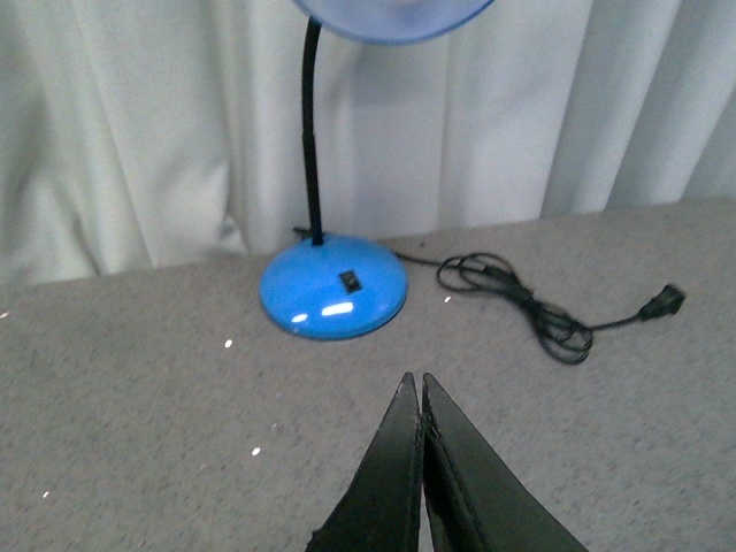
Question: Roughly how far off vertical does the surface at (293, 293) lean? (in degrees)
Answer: about 66 degrees

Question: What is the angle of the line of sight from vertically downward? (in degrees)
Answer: about 52 degrees

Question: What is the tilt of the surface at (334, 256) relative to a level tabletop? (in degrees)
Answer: about 2 degrees

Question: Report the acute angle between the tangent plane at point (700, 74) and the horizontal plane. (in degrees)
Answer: about 88 degrees

